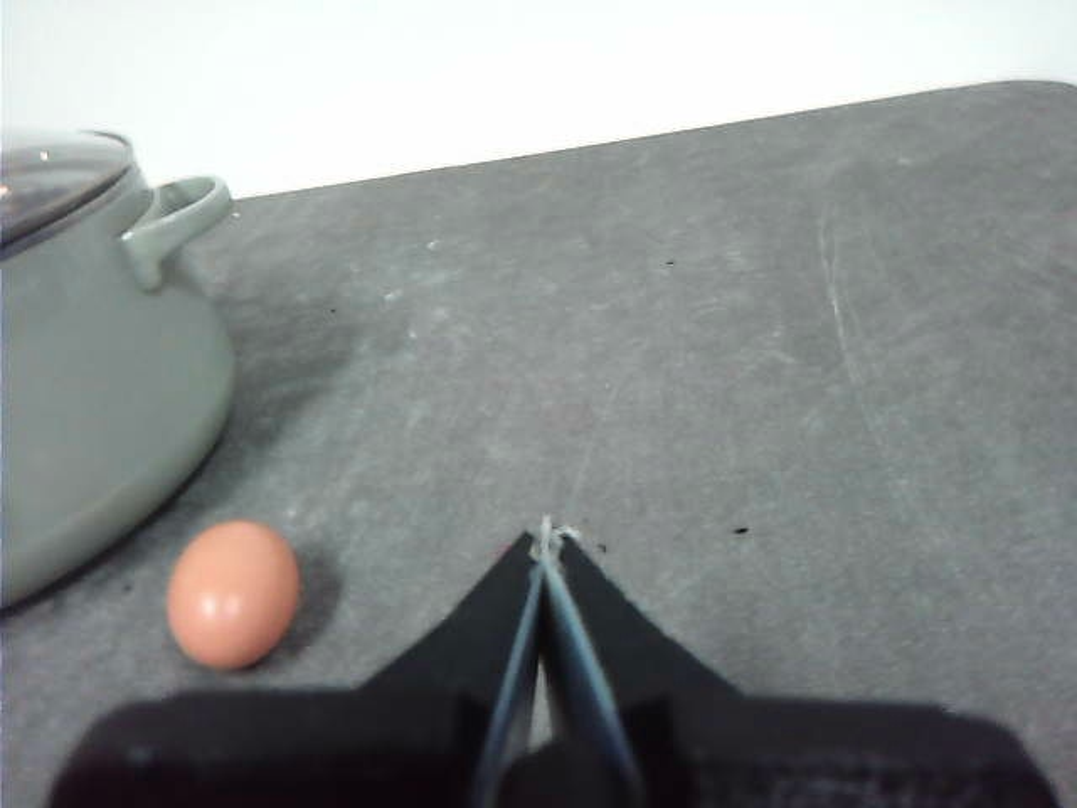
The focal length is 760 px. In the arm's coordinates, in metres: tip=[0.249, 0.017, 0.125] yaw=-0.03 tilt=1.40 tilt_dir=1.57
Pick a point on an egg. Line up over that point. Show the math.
Egg: at (233, 593)
Where the gripper would land: below the image
Offset right in the image ~ -0.118 m
Offset up in the image ~ 0.084 m
Image right, in the arm's axes = (cos(yaw), sin(yaw)) = (cos(-0.03), sin(-0.03)) = (1.000, -0.030)
Image up, in the arm's axes = (-sin(yaw), cos(yaw)) = (0.030, 1.000)
Move = offset right * image right + offset up * image up = -0.118 * (1.000, -0.030) + 0.084 * (0.030, 1.000) = (-0.115, 0.088) m
Target = tip + move = (0.249, 0.017) + (-0.115, 0.088) = (0.134, 0.105) m
Distance to move = sqrt((-0.115)**2 + 0.088**2) = 0.145 m
Already lined up (within 0.02 m)? 0.145 >= 0.02, so no
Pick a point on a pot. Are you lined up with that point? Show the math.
Pot: at (101, 388)
Where the gripper would land: below the image
Offset right in the image ~ -0.181 m
Offset up in the image ~ 0.157 m
Image right, in the arm's axes = (cos(yaw), sin(yaw)) = (cos(-0.03), sin(-0.03)) = (1.000, -0.030)
Image up, in the arm's axes = (-sin(yaw), cos(yaw)) = (0.030, 1.000)
Move = offset right * image right + offset up * image up = -0.181 * (1.000, -0.030) + 0.157 * (0.030, 1.000) = (-0.176, 0.162) m
Target = tip + move = (0.249, 0.017) + (-0.176, 0.162) = (0.073, 0.179) m
Distance to move = sqrt((-0.176)**2 + 0.162**2) = 0.239 m
Lined up (within 0.02 m)? 0.239 >= 0.02, so no
